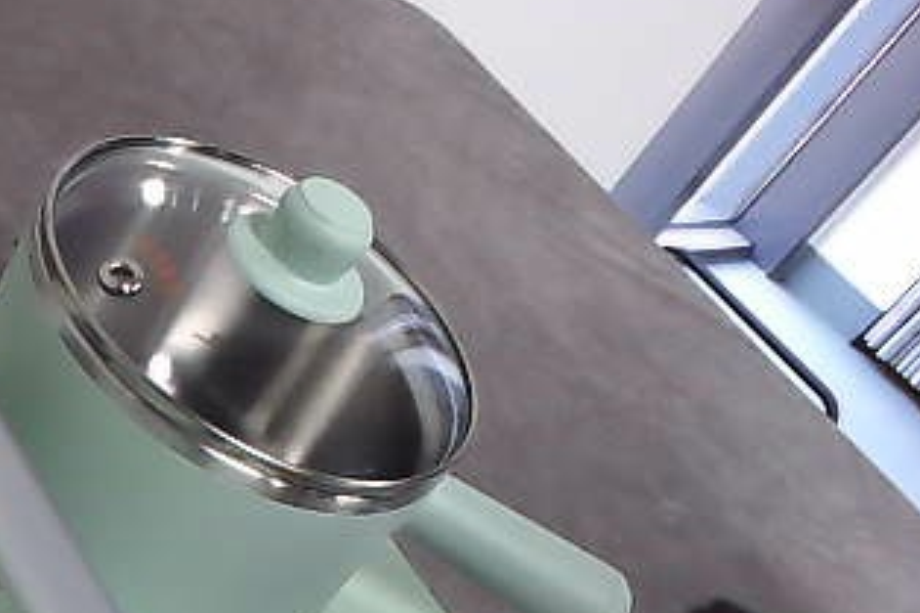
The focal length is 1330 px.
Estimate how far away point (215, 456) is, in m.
0.36
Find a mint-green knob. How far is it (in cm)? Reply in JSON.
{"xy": [300, 247], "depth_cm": 40.2}
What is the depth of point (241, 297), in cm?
40.2
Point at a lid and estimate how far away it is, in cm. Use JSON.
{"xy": [230, 297], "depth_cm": 40.0}
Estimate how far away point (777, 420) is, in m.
0.92
